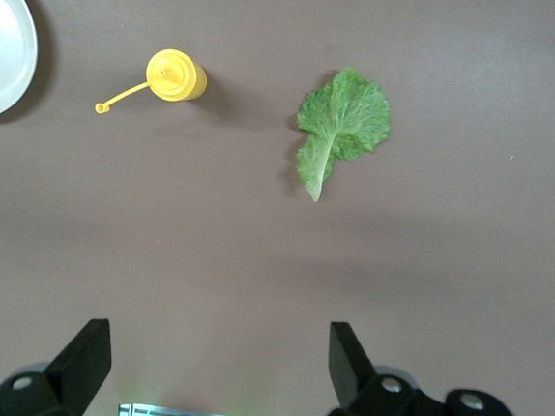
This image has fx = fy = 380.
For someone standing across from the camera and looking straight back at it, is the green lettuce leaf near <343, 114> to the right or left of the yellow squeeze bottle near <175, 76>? left
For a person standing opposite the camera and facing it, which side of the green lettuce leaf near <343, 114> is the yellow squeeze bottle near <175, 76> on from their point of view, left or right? right
